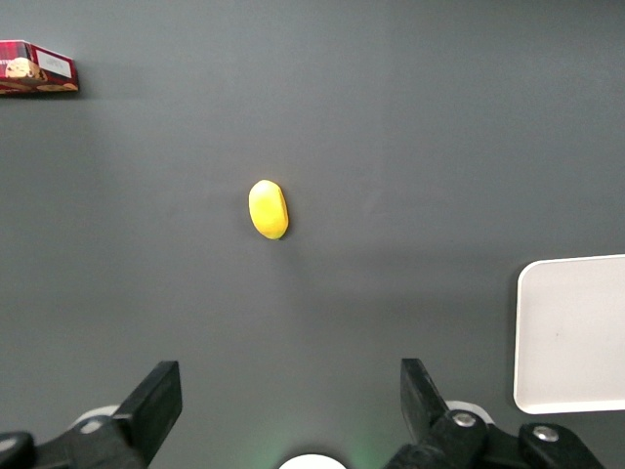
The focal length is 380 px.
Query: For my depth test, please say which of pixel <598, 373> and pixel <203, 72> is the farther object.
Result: pixel <598, 373>
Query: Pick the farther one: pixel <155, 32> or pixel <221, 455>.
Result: pixel <221, 455>
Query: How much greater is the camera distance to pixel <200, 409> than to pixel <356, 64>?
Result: 5.7 inches
